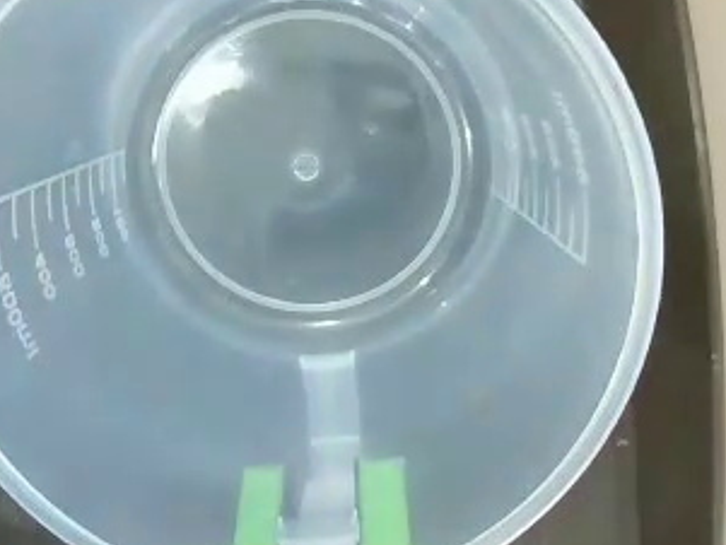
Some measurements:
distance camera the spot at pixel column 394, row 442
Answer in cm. 14.5 cm.
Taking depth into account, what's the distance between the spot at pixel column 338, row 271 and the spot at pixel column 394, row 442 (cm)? ~7.0 cm
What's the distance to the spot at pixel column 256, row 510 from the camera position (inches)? The spot at pixel column 256, row 510 sits about 5.0 in away.
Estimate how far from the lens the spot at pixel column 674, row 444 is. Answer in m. Depth: 0.229 m.
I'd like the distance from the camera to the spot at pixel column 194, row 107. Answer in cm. About 20.1 cm.
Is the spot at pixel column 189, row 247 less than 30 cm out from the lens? Yes.
